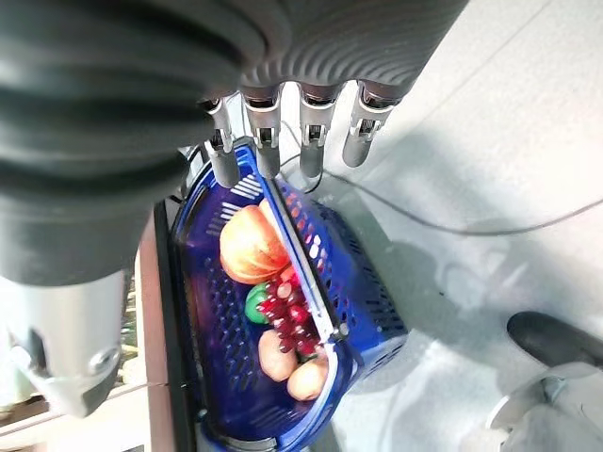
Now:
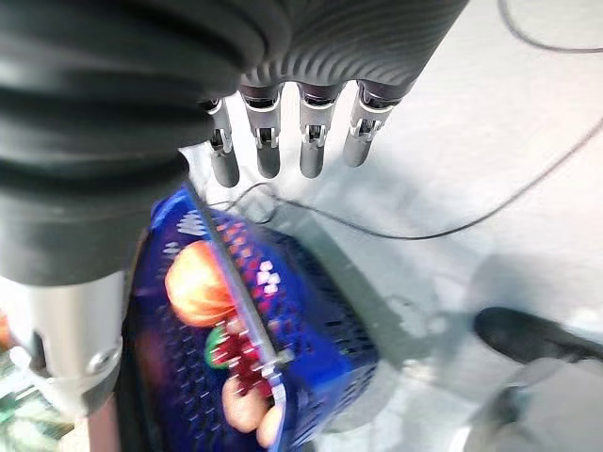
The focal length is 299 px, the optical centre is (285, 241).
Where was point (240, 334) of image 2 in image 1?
[289, 299]
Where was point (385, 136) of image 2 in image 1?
[452, 122]
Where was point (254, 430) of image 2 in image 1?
[285, 380]
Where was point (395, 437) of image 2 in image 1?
[406, 410]
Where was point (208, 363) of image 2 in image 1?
[248, 316]
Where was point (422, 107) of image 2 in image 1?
[498, 97]
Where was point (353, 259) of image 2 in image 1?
[394, 243]
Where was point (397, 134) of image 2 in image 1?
[464, 122]
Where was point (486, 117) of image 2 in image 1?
[565, 119]
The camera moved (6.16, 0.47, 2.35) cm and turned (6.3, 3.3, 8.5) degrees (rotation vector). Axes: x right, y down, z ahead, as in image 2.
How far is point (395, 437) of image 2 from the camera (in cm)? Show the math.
Match in image 1: (406, 410)
Lens distortion: small
With the camera's turn undone = (406, 410) rotated by (-6.3, -3.3, -8.5) degrees = (421, 431)
Shift in x = 421 - 395 = 26 px
Pixels from centre = 421 - 285 = 136 px
Depth = (focal length * move right - pixels from centre * move ahead) / shift = (299 * 6.16 - 136 * 2.35) / 26 = (1841.84 - 319.6) / 26 = 1522.24 / 26 = 58.5 cm
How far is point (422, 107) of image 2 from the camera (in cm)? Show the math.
Match in image 1: (498, 97)
Lens distortion: small
With the camera's turn undone = (498, 97) rotated by (-6.3, -3.3, -8.5) degrees = (445, 114)
Shift in x = 445 - 422 = 23 px
Pixels from centre = 445 - 285 = 160 px
Depth = (focal length * move right - pixels from centre * move ahead) / shift = (299 * 6.16 - 160 * 2.35) / 23 = (1841.84 - 376) / 23 = 1465.84 / 23 = 63.7 cm
